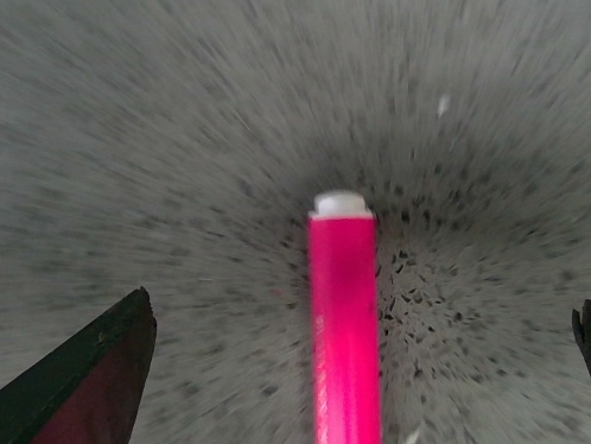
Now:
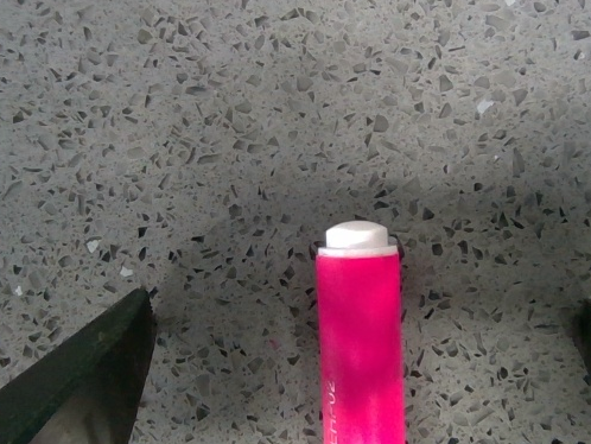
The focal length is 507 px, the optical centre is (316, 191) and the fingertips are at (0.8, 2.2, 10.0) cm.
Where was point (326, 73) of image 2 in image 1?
[320, 81]
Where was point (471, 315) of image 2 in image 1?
[433, 270]
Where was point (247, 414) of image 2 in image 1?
[256, 348]
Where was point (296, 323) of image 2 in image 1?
[294, 277]
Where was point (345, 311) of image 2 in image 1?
[331, 261]
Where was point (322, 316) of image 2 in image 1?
[313, 266]
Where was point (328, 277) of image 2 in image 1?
[317, 235]
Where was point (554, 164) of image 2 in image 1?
[498, 152]
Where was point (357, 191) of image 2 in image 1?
[344, 174]
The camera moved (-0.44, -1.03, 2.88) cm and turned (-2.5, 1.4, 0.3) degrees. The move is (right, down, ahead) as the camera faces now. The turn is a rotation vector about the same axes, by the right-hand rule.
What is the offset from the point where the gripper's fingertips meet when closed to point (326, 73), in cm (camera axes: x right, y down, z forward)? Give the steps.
Same point in image 1: (320, 81)
Lens distortion: small
With the camera's turn undone = (320, 81) rotated by (2.5, -1.4, -0.3) degrees = (307, 58)
Shift in x = 307 - 326 = -19 px
Pixels from centre = 307 - 316 = -9 px
Depth = (focal length * move right - pixels from centre * move ahead) / shift = (507 * (-0.44) - (-9) * 2.88) / (-19) = (-223.08 - (-25.92)) / (-19) = -197.16 / (-19) = 10.4 cm
Right of the camera = (x - centre x) * depth / focal length = (326 - 316) * 10.4 / 507 = 0.2 cm
Down from the camera = (y - centre y) * depth / focal length = (73 - 191) * 10.4 / 507 = -2.4 cm
From the fingertips = (right, down, depth) - fingertips = (0.2, -2.4, 10.4) - (0.8, 2.2, 10.0) = (-0.6, -4.6, 0.4) cm
Would closing now pinch that exact spot? no
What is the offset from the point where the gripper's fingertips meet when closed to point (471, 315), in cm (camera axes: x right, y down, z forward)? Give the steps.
Same point in image 1: (433, 270)
Lens distortion: small
With the camera's turn undone = (433, 270) rotated by (2.5, -1.4, -0.3) degrees = (420, 247)
Shift in y = 247 - 315 = -68 px
Pixels from centre = 247 - 191 = 56 px
Depth = (focal length * move down - pixels from centre * move ahead) / shift = (507 * (-1.03) - 56 * 2.88) / (-68) = (-522.21 - 161.28) / (-68) = -683.49 / (-68) = 10.1 cm
Right of the camera = (x - centre x) * depth / focal length = (471 - 316) * 10.1 / 507 = 3.1 cm
Down from the camera = (y - centre y) * depth / focal length = (315 - 191) * 10.1 / 507 = 2.5 cm
From the fingertips = (right, down, depth) - fingertips = (3.1, 2.5, 10.1) - (0.8, 2.2, 10.0) = (2.3, 0.3, 0.1) cm
Would closing now pinch that exact spot? maybe
